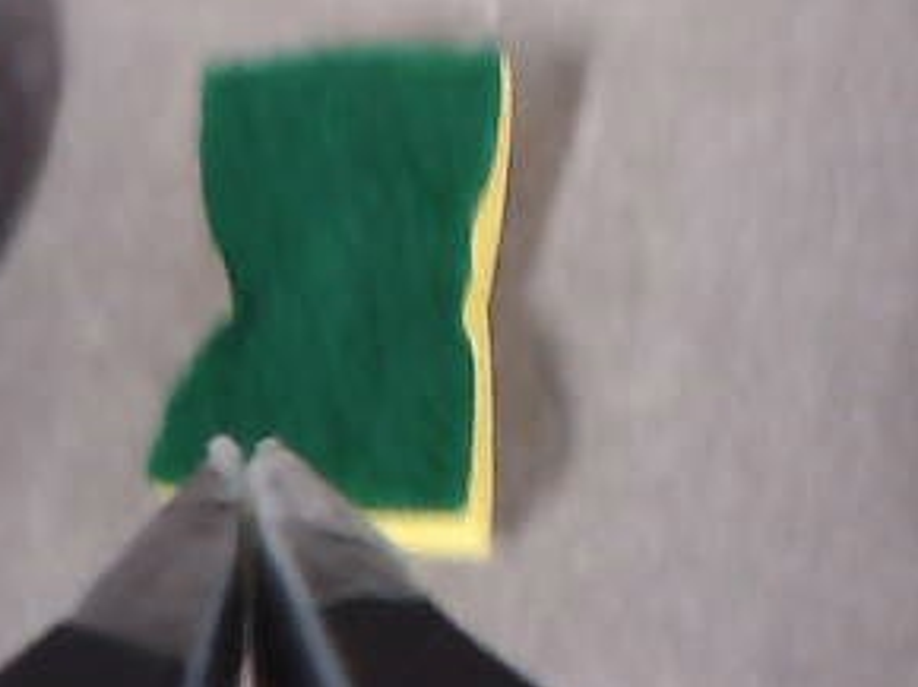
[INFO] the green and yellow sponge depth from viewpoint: 287 mm
